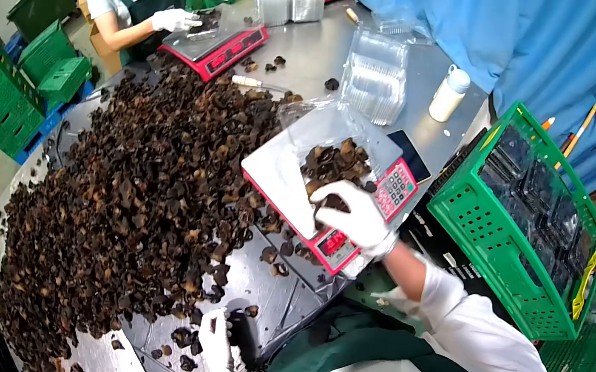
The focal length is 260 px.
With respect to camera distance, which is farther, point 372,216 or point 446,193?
point 446,193

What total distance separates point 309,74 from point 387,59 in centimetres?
26.6

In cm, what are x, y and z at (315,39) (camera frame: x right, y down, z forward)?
(6.9, -58.6, 93.5)

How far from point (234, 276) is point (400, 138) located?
58.4 centimetres

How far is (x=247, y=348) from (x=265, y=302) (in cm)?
12.6

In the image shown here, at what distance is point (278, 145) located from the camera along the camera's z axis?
56.4cm

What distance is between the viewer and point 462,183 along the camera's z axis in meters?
0.478

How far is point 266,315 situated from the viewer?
20.74 inches

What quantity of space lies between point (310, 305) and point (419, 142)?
546mm

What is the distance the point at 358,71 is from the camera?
2.201ft

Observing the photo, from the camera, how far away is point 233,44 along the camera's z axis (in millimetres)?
758

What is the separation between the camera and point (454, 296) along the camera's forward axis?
327 mm

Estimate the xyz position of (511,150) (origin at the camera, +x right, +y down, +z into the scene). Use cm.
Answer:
(58.8, -8.9, 53.8)

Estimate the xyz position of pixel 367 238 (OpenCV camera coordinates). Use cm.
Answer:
(10.0, 7.7, 36.7)

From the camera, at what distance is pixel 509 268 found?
458 millimetres

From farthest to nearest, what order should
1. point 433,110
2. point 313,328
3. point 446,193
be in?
point 433,110 > point 446,193 > point 313,328

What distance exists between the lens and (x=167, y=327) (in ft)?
1.666

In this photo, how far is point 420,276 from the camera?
353mm

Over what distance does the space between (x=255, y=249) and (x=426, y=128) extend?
0.612 metres

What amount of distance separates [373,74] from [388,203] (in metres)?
0.367

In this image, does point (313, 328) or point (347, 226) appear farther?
point (313, 328)

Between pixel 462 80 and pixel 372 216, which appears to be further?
pixel 462 80

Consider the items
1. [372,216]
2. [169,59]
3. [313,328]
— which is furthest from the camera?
[169,59]
